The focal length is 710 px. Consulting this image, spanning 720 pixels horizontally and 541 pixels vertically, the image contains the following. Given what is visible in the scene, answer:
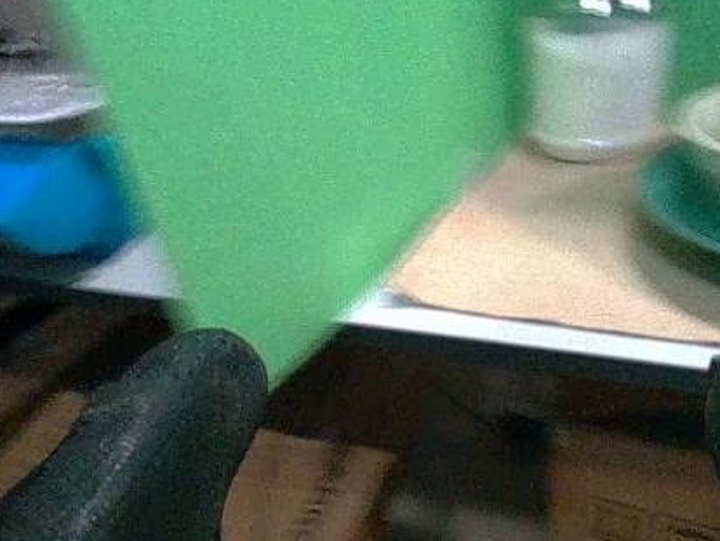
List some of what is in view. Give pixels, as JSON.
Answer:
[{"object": "glass jar", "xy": [600, 39]}]

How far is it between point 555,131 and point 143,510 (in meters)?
0.51

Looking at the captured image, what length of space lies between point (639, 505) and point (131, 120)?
0.48 metres

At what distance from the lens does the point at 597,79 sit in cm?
50.0

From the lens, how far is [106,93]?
0.26 meters

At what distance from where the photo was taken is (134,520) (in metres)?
0.07

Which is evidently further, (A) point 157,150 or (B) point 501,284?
(B) point 501,284

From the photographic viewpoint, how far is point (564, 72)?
0.50 metres

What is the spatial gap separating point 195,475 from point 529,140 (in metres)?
0.52

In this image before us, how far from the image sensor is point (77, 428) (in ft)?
0.24

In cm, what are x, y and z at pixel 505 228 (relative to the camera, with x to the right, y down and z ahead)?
(9.1, -2.6, 43.9)

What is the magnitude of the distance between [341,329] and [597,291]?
141mm

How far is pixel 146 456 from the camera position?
6.9cm

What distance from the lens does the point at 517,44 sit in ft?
1.78

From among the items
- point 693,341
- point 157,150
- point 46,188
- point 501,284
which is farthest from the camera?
point 46,188

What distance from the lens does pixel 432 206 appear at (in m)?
0.47

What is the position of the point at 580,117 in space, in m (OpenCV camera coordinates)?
(0.162, -0.113, 0.514)
